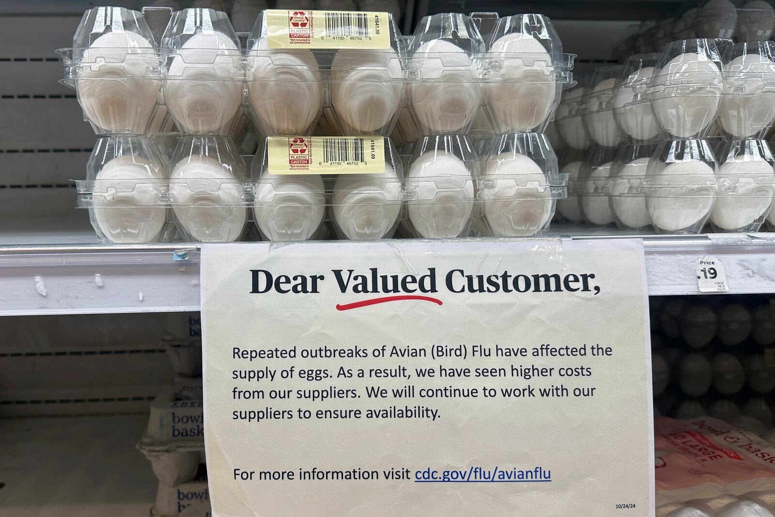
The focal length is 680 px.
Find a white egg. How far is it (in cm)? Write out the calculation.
Pixel: (205, 85)
Edges: (199, 134), (211, 32)
Size in the image = √((211 - 199)² + (134 - 32)²) = 103 px
Physical size ≈ 5.9 cm
Distance from the camera = focal length × physical size / size in the image = 680 × 5.9 / 103 = 39.0 cm
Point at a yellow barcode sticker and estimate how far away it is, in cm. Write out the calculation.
Pixel: (327, 29)
Edges: (267, 28), (389, 31)
Size in the image = √((389 - 267)² + (31 - 28)²) = 122 px
Physical size ≈ 7.0 cm
Distance from the camera = focal length × physical size / size in the image = 680 × 7.0 / 122 = 39.0 cm
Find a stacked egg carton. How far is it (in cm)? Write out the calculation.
Pixel: (326, 112)
Edges: (86, 116), (543, 128)
Size in the image = √((543 - 86)² + (128 - 116)²) = 457 px
Physical size ≈ 27.4 cm
Distance from the camera = focal length × physical size / size in the image = 680 × 27.4 / 457 = 40.8 cm
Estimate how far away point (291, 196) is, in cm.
39.8
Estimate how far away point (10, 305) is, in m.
0.370
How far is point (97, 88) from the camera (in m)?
0.390
